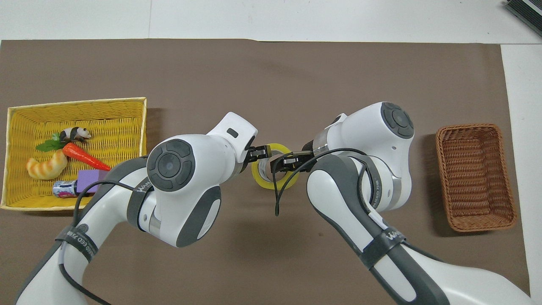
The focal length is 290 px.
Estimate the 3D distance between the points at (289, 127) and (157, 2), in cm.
59.5
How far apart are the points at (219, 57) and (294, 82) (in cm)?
25.4
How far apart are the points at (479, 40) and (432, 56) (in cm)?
16.0
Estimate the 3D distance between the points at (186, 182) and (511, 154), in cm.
98.1
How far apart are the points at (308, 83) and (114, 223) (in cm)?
67.1
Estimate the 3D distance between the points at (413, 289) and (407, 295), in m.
0.015
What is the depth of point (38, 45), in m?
0.931
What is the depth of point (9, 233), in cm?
82.7
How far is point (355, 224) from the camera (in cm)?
39.9
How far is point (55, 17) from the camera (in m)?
0.945
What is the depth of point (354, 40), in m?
0.936
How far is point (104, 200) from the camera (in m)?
0.436
